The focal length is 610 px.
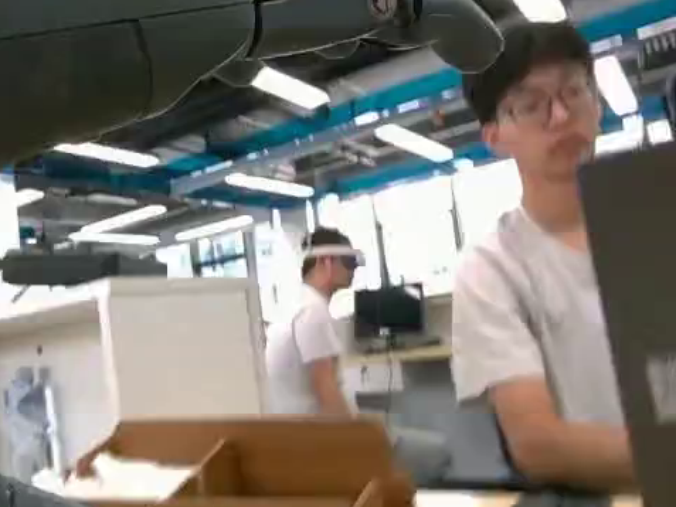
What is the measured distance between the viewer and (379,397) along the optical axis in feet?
8.27

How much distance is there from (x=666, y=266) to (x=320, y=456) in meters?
0.18

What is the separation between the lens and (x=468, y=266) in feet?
2.86

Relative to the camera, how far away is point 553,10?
9.678 feet

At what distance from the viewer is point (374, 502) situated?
0.23 meters

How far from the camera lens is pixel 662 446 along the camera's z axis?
0.28 metres

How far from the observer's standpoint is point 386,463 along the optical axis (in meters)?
0.27

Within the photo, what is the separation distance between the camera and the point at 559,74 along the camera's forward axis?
2.695ft

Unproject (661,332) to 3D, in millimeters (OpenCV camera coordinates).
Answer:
(149, 36, 273)

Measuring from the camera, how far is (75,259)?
2.181ft

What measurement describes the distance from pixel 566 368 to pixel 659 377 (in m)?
0.59

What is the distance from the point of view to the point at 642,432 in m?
0.29

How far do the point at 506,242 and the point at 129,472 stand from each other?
670 millimetres

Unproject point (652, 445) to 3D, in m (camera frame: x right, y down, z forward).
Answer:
(0.154, 0.094, 0.286)

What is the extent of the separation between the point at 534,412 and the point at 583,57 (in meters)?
0.49

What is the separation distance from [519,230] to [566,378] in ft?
0.74

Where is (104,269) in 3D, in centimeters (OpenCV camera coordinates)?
(-24.6, 1.8, 65.3)

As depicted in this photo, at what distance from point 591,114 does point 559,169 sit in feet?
0.28
